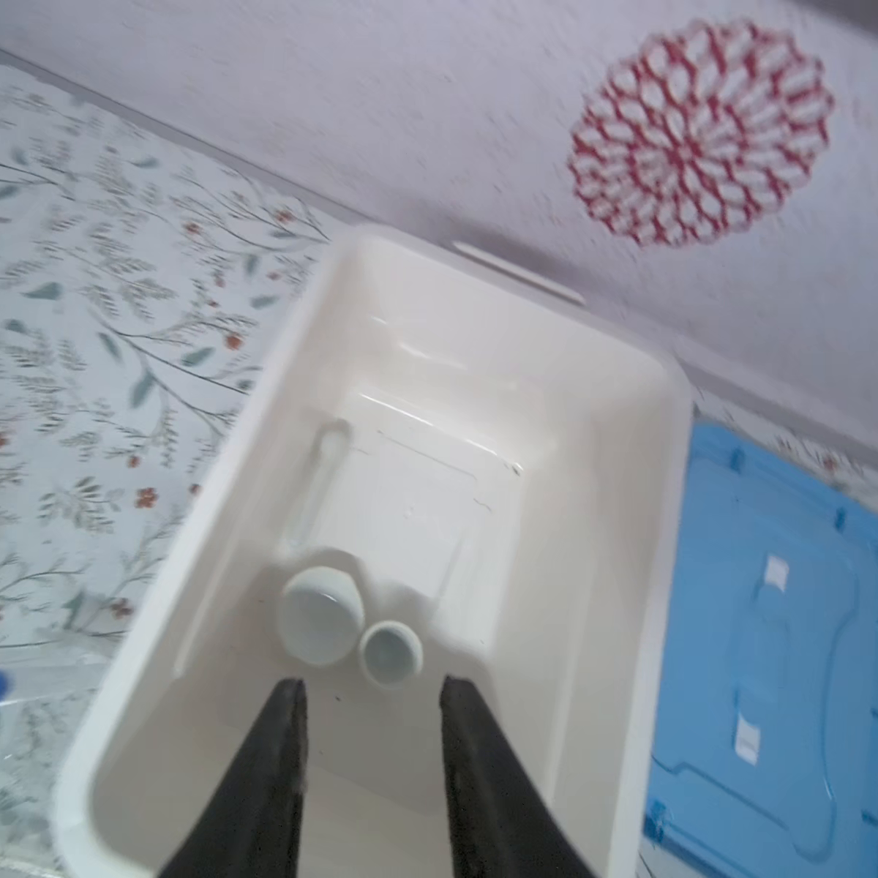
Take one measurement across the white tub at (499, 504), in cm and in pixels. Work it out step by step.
Physical span ≈ 24.1 cm
Edge pixels: (174, 545), (666, 605)
Apparent span = √((666 − 174)² + (605 − 545)²) = 496 px
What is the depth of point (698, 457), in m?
0.478
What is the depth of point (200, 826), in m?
0.061
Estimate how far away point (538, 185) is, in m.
0.452
